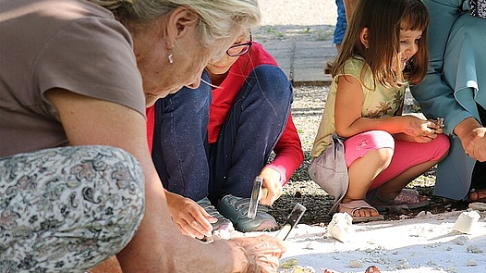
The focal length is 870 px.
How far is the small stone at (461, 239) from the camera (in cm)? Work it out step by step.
Edge pixels: (451, 241), (469, 238)
Real span ≈ 5.0 cm
Apparent span = √((469 − 451)² + (241 − 238)²) = 18 px
Depth = focal length × real span / apparent span = 870 × 5.0 / 18 = 241.7 cm
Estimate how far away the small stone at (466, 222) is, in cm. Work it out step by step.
Edge pixels: (472, 210), (461, 233)
Real span ≈ 7.5 cm
Apparent span = √((472 − 461)² + (233 − 210)²) = 25 px
Depth = focal length × real span / apparent span = 870 × 7.5 / 25 = 261.0 cm
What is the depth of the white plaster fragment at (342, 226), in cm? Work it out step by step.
Edge pixels: (342, 212), (342, 242)
Real span ≈ 8.6 cm
Apparent span = 242 − 212 = 30 px
Depth = focal length × real span / apparent span = 870 × 8.6 / 30 = 249.4 cm
